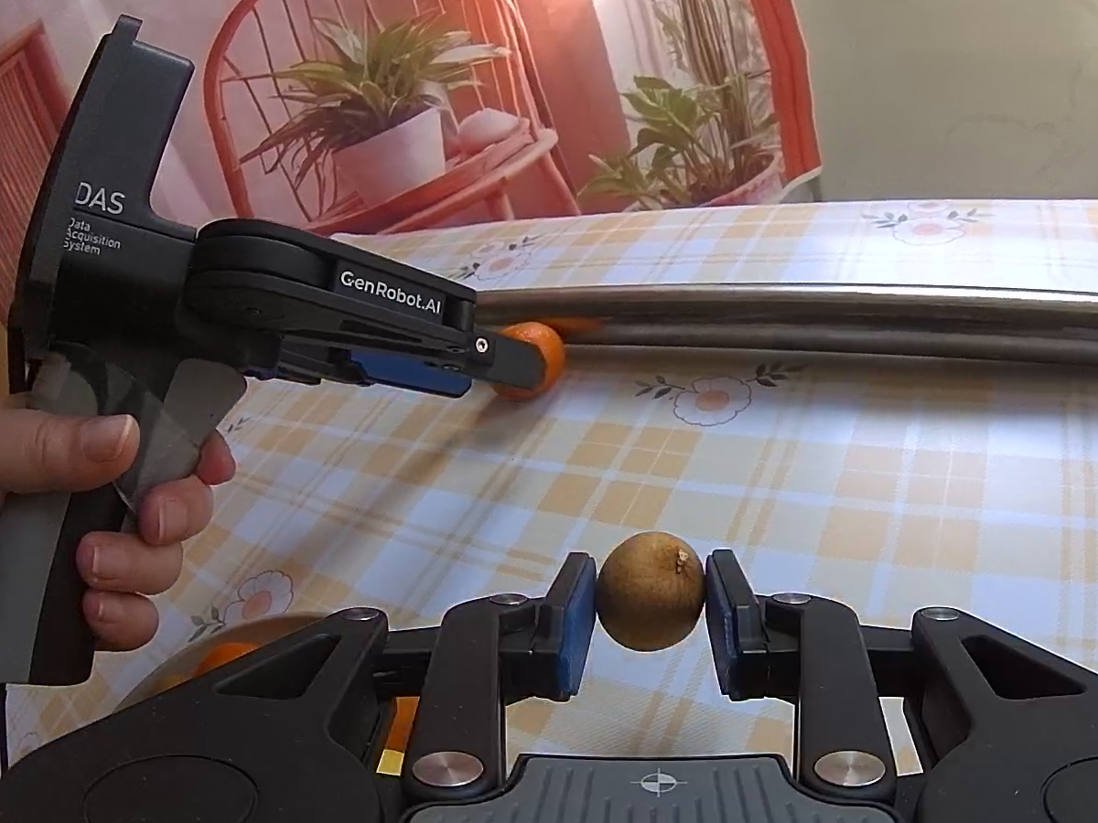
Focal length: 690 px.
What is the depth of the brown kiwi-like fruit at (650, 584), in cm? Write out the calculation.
Real size: about 2.3 cm
Opposite edges: (650, 531), (650, 650)
Size in pixels = 650 - 531 = 119 px
Depth = focal length * real size / size in pixels = 690 * 2.3 / 119 = 13.3 cm
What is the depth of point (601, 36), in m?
0.831
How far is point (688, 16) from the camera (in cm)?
89.0
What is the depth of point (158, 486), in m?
0.143
